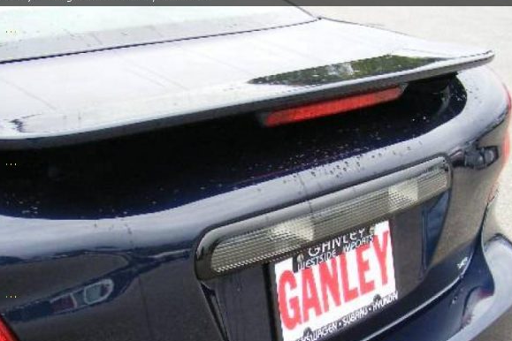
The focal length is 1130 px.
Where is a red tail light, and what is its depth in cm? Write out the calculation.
Location: (331, 106)
Endpoints: (262, 122), (403, 90)
Size in the image = sqrt((403 - 262)^2 + (122 - 90)^2) = 145 px
True size ≈ 25.9 cm
Depth = focal length * true size / size in the image = 1130 * 25.9 / 145 = 201.8 cm
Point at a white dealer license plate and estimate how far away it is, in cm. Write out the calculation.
Location: (333, 284)
Endpoints: (278, 327), (390, 240)
Size in the image = sqrt((390 - 278)^2 + (327 - 240)^2) = 142 px
True size ≈ 25.5 cm
Depth = focal length * true size / size in the image = 1130 * 25.5 / 142 = 202.9 cm
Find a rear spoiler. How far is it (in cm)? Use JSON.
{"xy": [205, 102], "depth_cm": 185.7}
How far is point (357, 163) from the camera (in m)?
2.034
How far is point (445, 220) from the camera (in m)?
2.270
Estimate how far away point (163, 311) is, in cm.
183.7
